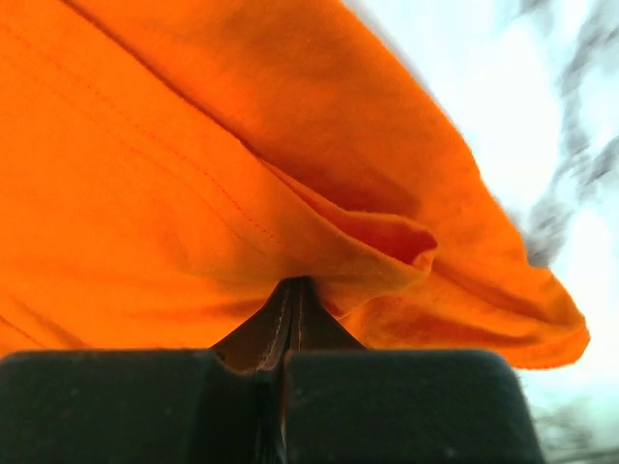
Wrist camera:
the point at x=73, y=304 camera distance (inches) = 5.8
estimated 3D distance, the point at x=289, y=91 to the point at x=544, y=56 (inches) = 2.9
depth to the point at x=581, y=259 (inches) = 6.0
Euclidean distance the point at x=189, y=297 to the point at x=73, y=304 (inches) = 1.8
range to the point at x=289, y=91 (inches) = 4.3
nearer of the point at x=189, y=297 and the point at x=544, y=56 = point at x=544, y=56
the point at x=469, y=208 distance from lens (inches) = 5.0
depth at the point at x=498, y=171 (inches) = 5.1
